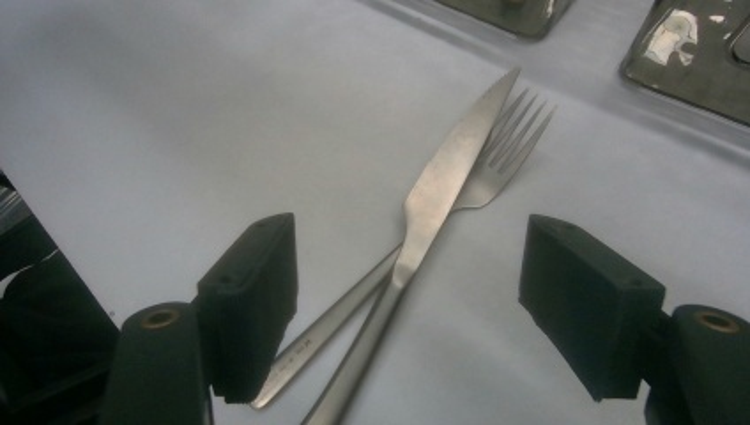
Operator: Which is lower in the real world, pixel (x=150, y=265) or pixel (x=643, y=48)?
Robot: Pixel (x=150, y=265).
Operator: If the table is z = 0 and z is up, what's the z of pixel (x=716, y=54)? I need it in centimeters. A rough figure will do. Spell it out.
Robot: Three centimetres.
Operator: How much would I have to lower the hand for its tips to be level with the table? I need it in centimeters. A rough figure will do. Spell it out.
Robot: Seven centimetres.
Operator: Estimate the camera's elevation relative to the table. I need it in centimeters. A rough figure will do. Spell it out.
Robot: Eighteen centimetres.
